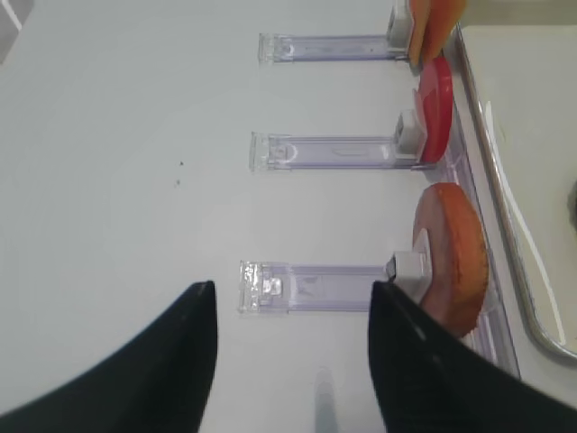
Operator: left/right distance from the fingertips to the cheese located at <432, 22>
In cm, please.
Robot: 12.9 right
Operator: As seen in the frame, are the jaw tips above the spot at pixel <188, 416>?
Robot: yes
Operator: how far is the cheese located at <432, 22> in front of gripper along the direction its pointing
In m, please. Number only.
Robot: 0.321
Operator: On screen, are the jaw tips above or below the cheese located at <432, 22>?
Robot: below
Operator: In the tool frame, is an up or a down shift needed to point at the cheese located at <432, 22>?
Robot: up
